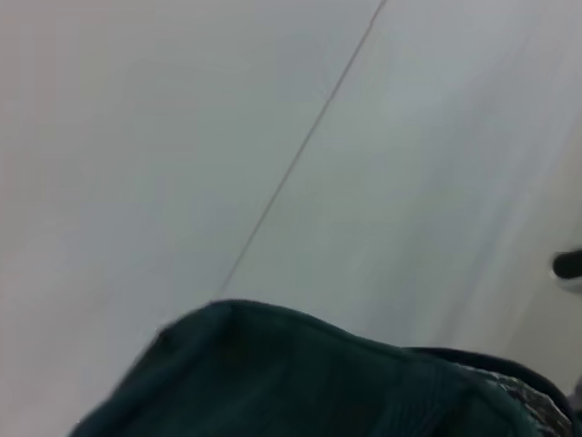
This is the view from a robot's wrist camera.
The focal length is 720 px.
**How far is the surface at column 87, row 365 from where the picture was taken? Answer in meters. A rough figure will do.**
Roughly 0.58 m from the viewpoint.

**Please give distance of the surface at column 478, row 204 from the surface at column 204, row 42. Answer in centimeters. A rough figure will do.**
Estimated: 69 cm.

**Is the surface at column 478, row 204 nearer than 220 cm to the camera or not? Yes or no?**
Yes.

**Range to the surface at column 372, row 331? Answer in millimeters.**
1001 mm from the camera.

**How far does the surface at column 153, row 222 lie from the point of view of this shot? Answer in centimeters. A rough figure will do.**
It's roughly 58 cm from the lens.

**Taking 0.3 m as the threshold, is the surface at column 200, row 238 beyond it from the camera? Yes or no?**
Yes.

